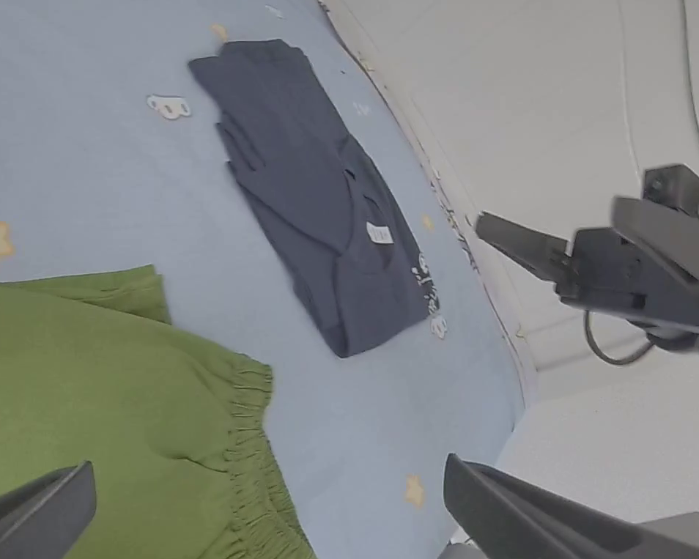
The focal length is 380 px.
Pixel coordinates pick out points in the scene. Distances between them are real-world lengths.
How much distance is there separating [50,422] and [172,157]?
0.260 metres

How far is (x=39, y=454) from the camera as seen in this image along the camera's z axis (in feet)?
0.487

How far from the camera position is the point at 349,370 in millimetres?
383

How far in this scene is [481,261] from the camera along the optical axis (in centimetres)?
75.2

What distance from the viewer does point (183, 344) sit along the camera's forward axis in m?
0.208

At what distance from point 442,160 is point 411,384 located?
49.9 centimetres

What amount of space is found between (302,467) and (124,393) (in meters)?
0.177

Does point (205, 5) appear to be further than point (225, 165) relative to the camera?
Yes

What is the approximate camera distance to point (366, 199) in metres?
0.504

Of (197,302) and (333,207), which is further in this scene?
(333,207)

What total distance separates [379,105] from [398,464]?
656 millimetres

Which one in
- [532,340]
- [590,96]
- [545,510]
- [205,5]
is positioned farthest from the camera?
[532,340]

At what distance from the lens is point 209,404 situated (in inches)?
8.02

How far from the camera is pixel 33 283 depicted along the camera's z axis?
0.193m

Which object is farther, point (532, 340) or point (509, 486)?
point (532, 340)

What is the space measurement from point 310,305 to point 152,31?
385mm

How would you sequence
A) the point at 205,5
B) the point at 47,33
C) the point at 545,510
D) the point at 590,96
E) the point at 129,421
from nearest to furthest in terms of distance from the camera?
1. the point at 545,510
2. the point at 129,421
3. the point at 47,33
4. the point at 205,5
5. the point at 590,96

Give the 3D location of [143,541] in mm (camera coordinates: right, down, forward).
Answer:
(-118, 162, 179)

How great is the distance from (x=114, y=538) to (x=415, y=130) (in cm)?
82.4

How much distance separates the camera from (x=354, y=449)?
34.8cm

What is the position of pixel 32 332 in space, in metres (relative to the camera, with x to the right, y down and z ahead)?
(-0.168, 0.030, 0.158)

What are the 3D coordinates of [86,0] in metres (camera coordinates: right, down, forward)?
(-0.292, -0.337, 0.313)

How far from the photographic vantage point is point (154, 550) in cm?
18.1
